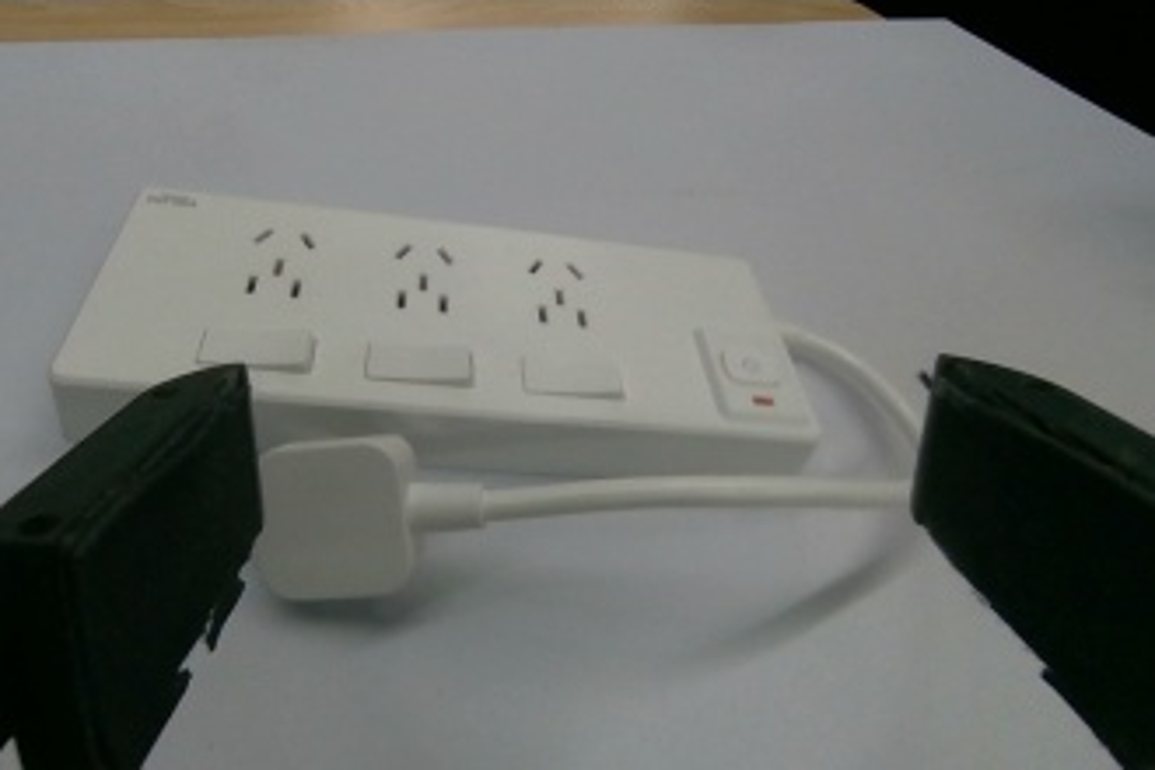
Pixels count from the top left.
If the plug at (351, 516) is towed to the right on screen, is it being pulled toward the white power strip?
yes
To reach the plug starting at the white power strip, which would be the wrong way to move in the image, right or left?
right
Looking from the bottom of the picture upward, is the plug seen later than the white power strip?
no
